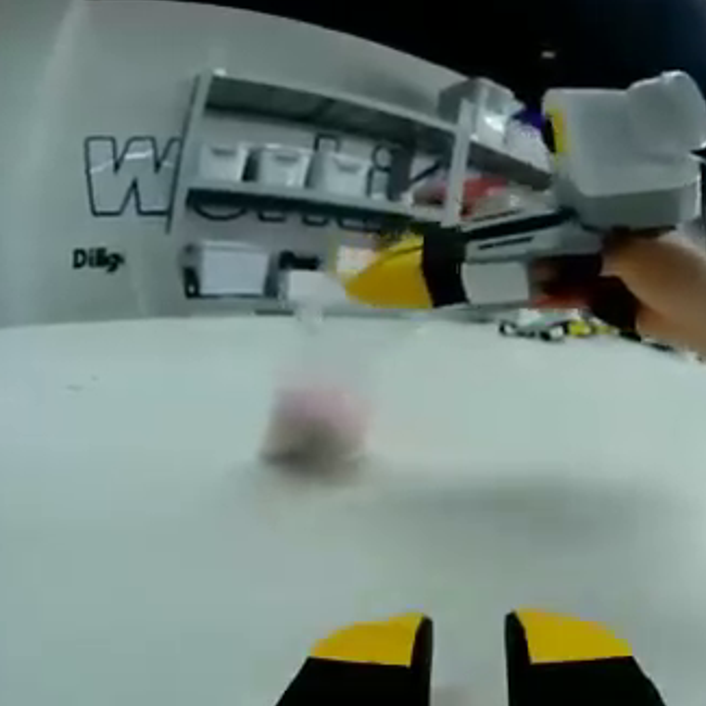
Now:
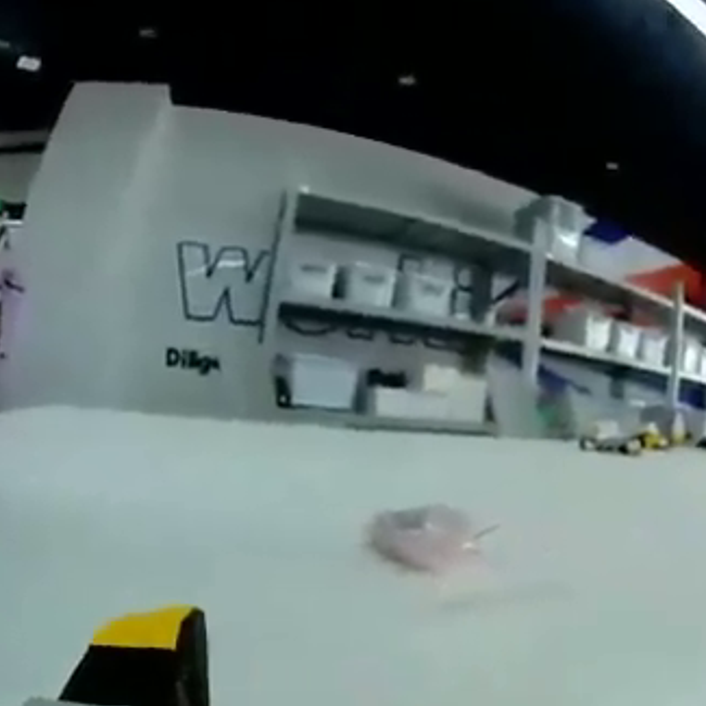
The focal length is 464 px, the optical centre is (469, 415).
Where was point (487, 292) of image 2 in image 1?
[406, 171]
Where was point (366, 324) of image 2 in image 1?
[278, 206]
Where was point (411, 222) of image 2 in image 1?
[330, 102]
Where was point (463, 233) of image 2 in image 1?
[384, 113]
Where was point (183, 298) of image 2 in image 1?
[90, 195]
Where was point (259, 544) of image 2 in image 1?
[141, 474]
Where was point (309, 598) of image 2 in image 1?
[193, 549]
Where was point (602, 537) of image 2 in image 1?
[533, 442]
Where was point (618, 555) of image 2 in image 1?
[553, 466]
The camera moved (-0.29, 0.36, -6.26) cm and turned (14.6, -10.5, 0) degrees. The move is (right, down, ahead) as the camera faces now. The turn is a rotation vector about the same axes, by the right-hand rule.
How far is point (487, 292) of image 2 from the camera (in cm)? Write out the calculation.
Same point in image 1: (406, 171)
Lens distortion: too large to triangulate
Depth ≈ 332.6 cm
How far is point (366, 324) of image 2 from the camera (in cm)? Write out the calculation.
Same point in image 1: (278, 206)
Lens distortion: too large to triangulate
Depth ≈ 287.0 cm
